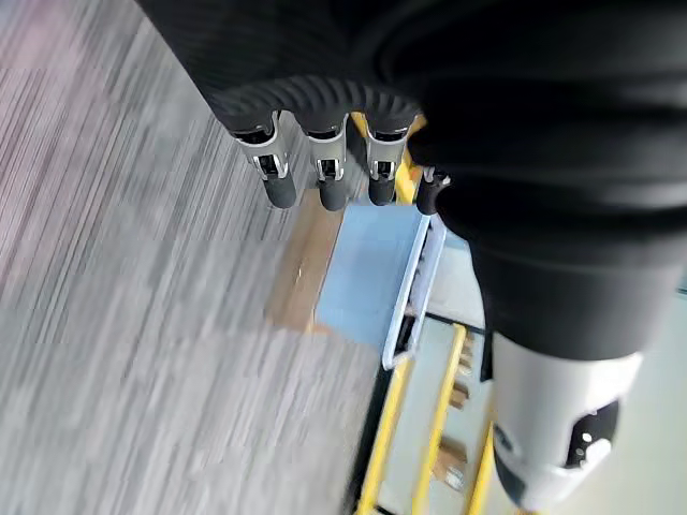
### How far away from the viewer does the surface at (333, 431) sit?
129.1 centimeters

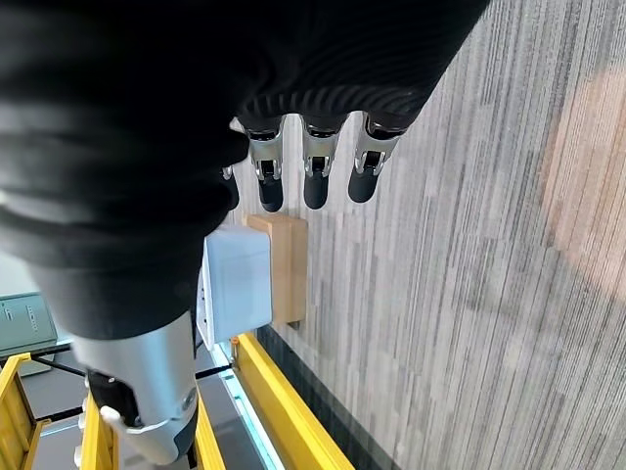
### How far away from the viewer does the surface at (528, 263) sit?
44.8 centimeters

